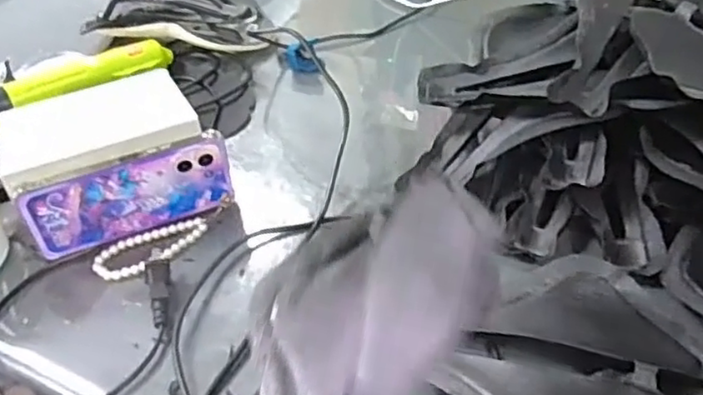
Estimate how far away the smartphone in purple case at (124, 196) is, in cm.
55.4
